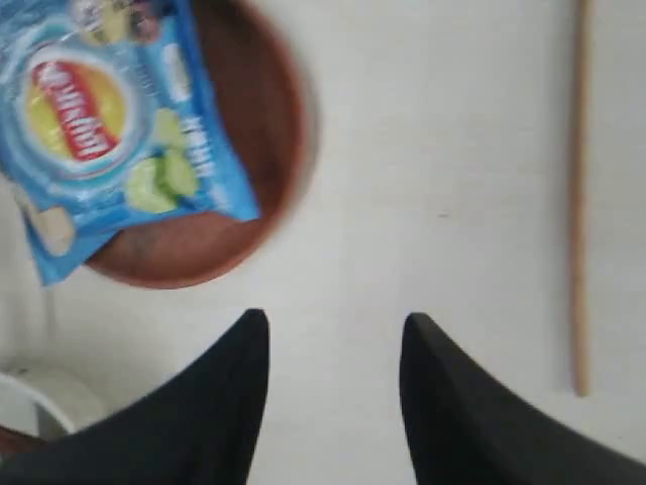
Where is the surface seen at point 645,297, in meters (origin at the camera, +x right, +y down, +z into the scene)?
(0.154, 0.035, 0.239)

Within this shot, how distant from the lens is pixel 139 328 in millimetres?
281

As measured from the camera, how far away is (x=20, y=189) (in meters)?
0.23

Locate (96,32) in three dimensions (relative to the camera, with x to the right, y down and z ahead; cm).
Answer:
(-9.0, -7.6, 20.1)

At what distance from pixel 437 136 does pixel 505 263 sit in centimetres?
7.0

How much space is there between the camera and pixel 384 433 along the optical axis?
271 millimetres

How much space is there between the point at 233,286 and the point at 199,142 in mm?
92

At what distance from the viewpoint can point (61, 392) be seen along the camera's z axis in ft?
0.85

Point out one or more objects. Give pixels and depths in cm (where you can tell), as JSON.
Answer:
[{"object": "cream bowl", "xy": [31, 399]}, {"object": "blue crisp bag", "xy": [112, 121], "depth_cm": 21.1}, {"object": "reddish plate", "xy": [274, 121], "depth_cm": 24.3}]

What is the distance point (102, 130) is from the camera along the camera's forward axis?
0.21 metres

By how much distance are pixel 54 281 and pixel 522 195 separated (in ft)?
0.76

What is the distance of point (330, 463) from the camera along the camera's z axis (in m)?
0.28

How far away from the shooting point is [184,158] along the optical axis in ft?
0.69

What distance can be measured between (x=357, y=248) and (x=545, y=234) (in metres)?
0.09

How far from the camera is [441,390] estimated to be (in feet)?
0.28

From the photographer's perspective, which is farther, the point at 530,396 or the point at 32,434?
the point at 32,434

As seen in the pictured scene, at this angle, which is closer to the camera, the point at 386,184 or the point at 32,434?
the point at 386,184
